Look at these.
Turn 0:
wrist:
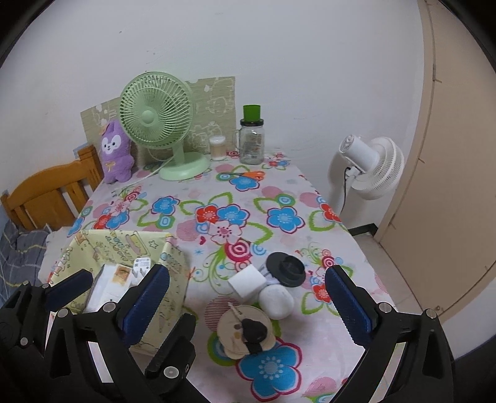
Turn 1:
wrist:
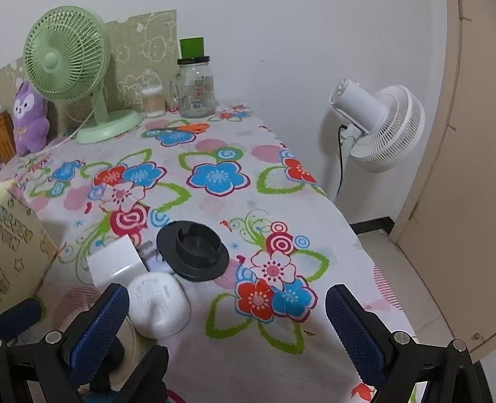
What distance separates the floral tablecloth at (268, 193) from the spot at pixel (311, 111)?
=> 552 mm.
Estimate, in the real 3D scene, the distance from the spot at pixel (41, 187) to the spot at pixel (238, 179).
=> 343 mm.
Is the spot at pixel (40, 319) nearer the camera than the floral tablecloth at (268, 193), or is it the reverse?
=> The spot at pixel (40, 319).
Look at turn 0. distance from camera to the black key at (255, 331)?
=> 212 mm.
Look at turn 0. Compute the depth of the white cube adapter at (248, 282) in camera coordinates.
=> 262 mm.
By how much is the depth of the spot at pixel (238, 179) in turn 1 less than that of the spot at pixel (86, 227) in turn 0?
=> 75 mm.
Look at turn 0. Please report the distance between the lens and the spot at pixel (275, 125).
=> 668 mm.
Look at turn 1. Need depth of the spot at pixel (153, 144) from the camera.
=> 404 mm.
